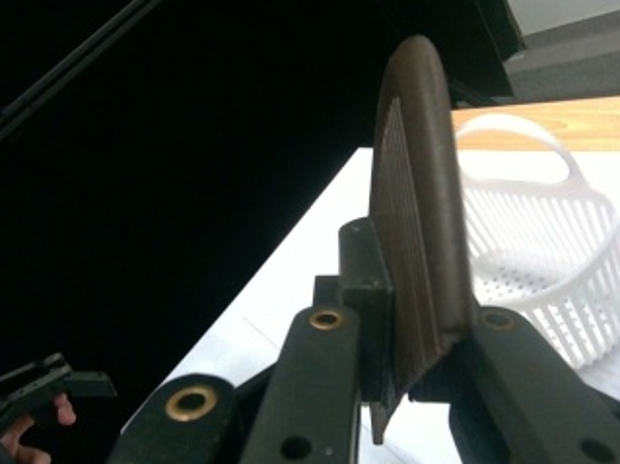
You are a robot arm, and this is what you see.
<question>Tell me the distance between the camera and pixel [74, 134]. Report lengths in cm.</question>
<answer>101.8 centimetres</answer>
<question>Less than 100 centimetres from the camera: is that where pixel [325, 61] is?</question>
<answer>no</answer>
<question>What's the distance from my viewpoint to pixel [67, 70]? Report lengths in cm.</question>
<answer>99.2 centimetres</answer>
<question>How far away does the basket at pixel [556, 257] sit from the point where this was shot? Report lengths in cm.</question>
<answer>28.7 centimetres</answer>
<question>What distance is pixel [152, 65] from the camera at? Report lengths in cm.</question>
<answer>108.6 centimetres</answer>
<question>Depth to pixel [173, 177], please. Report lengths in cm.</question>
<answer>115.7 centimetres</answer>
<question>Can you tell me whether pixel [232, 313] or pixel [238, 239] is closer to the camera?</question>
<answer>pixel [232, 313]</answer>
